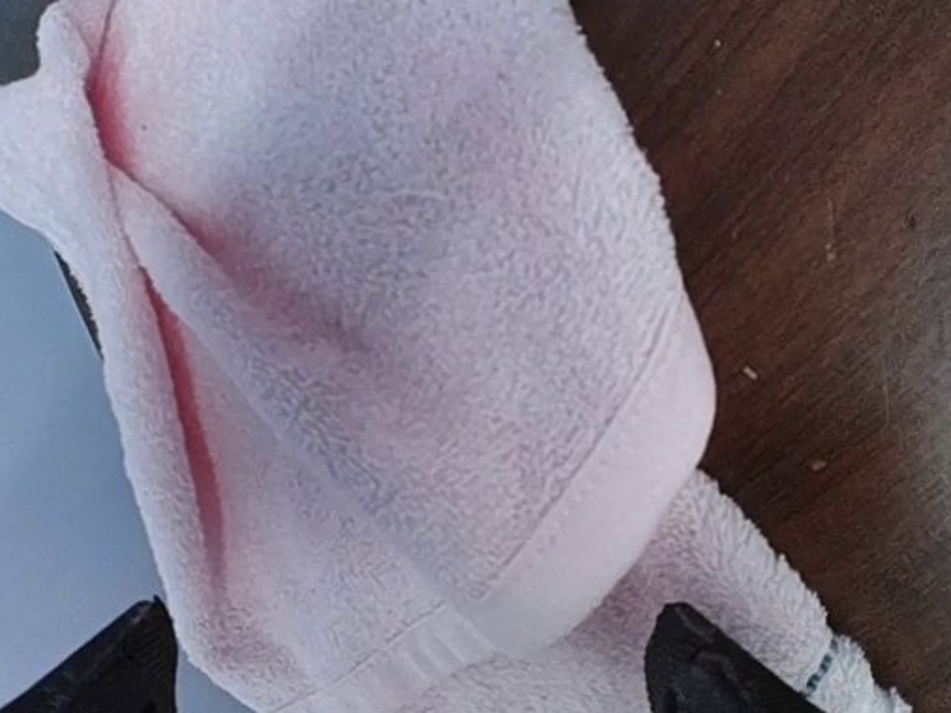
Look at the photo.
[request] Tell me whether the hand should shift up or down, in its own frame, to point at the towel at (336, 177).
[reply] up
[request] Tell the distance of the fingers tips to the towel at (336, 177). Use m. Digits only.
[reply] 0.085
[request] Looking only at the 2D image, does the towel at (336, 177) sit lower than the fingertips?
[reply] no
